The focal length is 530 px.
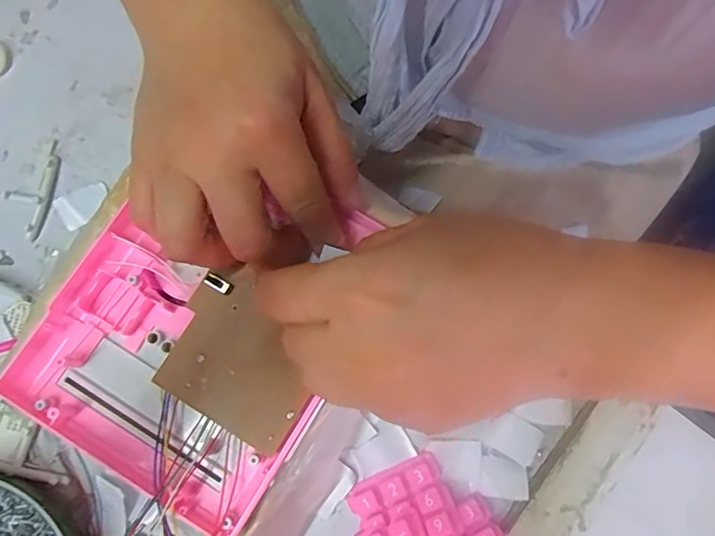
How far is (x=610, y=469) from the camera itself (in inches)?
10.64

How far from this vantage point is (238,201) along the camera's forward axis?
21.7cm

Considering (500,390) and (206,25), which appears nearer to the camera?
(500,390)

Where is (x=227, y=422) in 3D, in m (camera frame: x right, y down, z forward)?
(-0.061, 0.072, 0.246)

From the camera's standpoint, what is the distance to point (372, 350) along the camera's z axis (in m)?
0.178

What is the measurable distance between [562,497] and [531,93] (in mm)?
199

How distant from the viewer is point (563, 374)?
179mm

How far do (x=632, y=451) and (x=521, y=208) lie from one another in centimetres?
16.2

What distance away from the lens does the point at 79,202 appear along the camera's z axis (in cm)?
30.7

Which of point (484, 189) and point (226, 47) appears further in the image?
point (484, 189)

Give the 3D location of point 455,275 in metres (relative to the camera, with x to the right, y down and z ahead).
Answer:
(0.033, 0.002, 0.177)

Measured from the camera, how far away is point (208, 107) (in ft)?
0.685

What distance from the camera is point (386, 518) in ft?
0.874

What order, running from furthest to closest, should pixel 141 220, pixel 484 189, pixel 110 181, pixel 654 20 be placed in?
pixel 484 189 → pixel 110 181 → pixel 141 220 → pixel 654 20

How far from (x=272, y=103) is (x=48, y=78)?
0.657ft

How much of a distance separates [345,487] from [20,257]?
0.733 feet

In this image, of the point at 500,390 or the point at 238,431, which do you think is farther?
the point at 238,431

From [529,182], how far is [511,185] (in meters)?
0.012

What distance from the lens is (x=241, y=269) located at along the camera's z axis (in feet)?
0.853

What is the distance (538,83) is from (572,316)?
0.112 metres

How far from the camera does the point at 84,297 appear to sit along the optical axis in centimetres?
25.9

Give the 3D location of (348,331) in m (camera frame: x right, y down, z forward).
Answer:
(-0.003, 0.022, 0.181)

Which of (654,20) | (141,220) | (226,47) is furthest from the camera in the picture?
(141,220)
